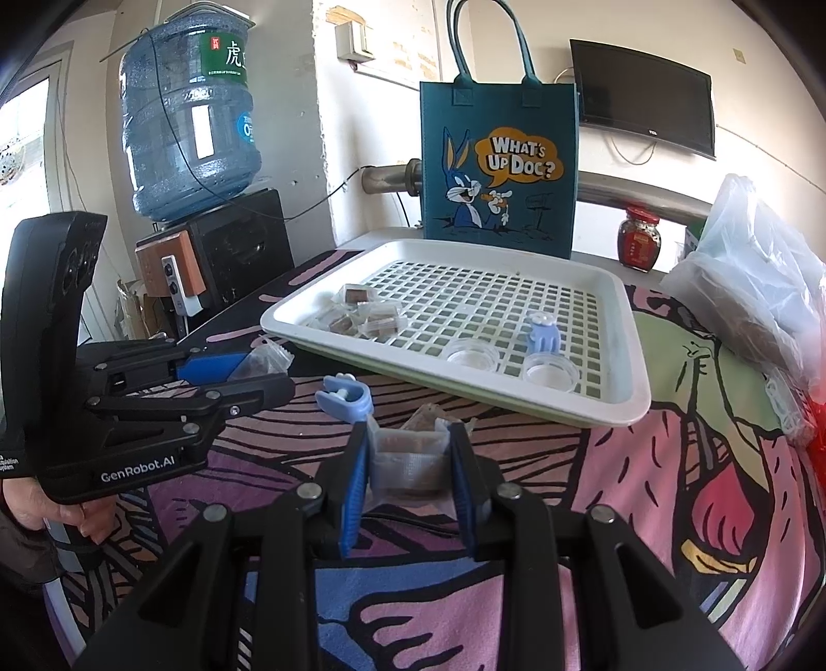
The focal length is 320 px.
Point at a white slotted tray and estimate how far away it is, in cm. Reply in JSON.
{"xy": [454, 289], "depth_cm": 34.2}
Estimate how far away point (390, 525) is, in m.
0.145
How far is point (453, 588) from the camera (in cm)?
11.4
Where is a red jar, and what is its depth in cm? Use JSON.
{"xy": [638, 238], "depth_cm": 39.6}
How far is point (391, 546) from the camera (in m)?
0.135
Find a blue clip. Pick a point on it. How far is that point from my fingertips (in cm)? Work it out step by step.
Where the fingertips would meet: at (411, 435), depth ≈ 12.9 cm
Blue clip: at (345, 399), depth ≈ 21.4 cm
Ahead = object depth - fingertip depth = 21.4 - 12.9 = 8.5 cm
Right of the fingertips ≈ -4.5 cm
Down from the fingertips ≈ -0.1 cm
Straight-line distance = √(ahead² + right² + down²) = √(8.5² + (-4.5)² + (-0.1)²) = 9.6 cm
